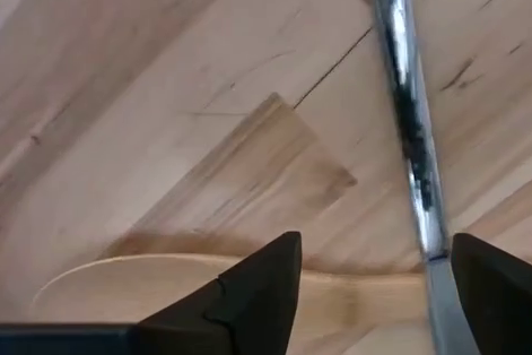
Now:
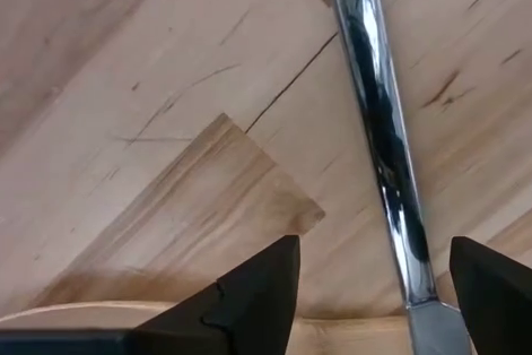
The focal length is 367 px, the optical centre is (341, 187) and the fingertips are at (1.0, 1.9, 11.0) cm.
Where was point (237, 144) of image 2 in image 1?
[285, 119]
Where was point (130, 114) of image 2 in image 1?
[198, 92]
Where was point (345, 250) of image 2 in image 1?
[372, 214]
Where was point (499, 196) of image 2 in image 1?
[502, 169]
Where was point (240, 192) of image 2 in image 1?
[284, 162]
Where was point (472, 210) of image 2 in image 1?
[479, 181]
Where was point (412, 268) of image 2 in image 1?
[429, 231]
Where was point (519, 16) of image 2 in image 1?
[522, 14]
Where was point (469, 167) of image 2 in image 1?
[477, 144]
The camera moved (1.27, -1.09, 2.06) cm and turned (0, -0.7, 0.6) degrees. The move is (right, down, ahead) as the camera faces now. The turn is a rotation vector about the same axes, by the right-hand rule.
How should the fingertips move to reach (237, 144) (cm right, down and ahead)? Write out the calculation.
Same point in image 1: (285, 119)
Lens distortion: small
Without the rotation = (285, 119) rotated by (0, 0.7, -0.6) degrees = (289, 120)
Shift in x = 289 - 237 = 52 px
Pixels from centre = 289 - 341 = -52 px
Depth = (focal length · move right - pixels from centre · move ahead) / shift = (367 · 1.27 - (-52) · 2.06) / 52 = (466.09 - (-107.12)) / 52 = 573.21 / 52 = 11.0 cm
Right of the camera = (x - centre x) · depth / focal length = (237 - 341) · 11.0 / 367 = -3.1 cm
Down from the camera = (y - centre y) · depth / focal length = (144 - 187) · 11.0 / 367 = -1.3 cm
Offset = (right, down, depth) - fingertips = (-3.1, -1.3, 11.0) - (1.0, 1.9, 11.0) = (-4.1, -3.2, 0.0) cm
Between the fingers? no
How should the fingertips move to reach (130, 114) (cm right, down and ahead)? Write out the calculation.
Same point in image 1: (198, 92)
Lens distortion: small
Without the rotation = (198, 92) rotated by (0, 0.7, -0.6) degrees = (202, 94)
Shift in x = 202 - 130 = 72 px
Pixels from centre = 202 - 341 = -139 px
Depth = (focal length · move right - pixels from centre · move ahead) / shift = (367 · 1.27 - (-139) · 2.06) / 72 = (466.09 - (-286.34)) / 72 = 752.43 / 72 = 10.5 cm
Right of the camera = (x - centre x) · depth / focal length = (130 - 341) · 10.5 / 367 = -6.0 cm
Down from the camera = (y - centre y) · depth / focal length = (114 - 187) · 10.5 / 367 = -2.1 cm
Offset = (right, down, depth) - fingertips = (-6.0, -2.1, 10.5) - (1.0, 1.9, 11.0) = (-7.0, -4.0, -0.5) cm
Between the fingers? no
